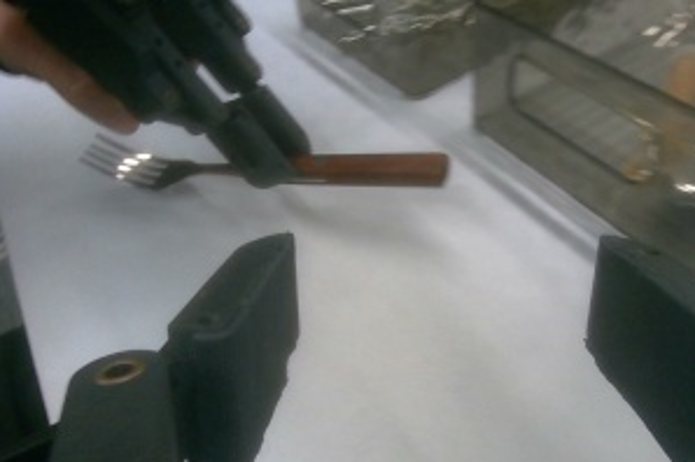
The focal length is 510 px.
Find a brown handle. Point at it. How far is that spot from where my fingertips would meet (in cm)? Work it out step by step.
Where the fingertips would meet: at (438, 263), depth: about 11.2 cm
Brown handle: at (362, 169), depth: about 23.1 cm
Ahead = object depth - fingertip depth = 23.1 - 11.2 = 11.9 cm
Right of the fingertips: about -2.5 cm
Down from the fingertips: about -3.6 cm
Distance = sqrt(ahead^2 + right^2 + down^2) = sqrt(11.9^2 + (-2.5)^2 + (-3.6)^2) = 12.7 cm
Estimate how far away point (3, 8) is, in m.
0.177
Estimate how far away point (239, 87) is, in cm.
23.7
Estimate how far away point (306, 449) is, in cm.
18.6
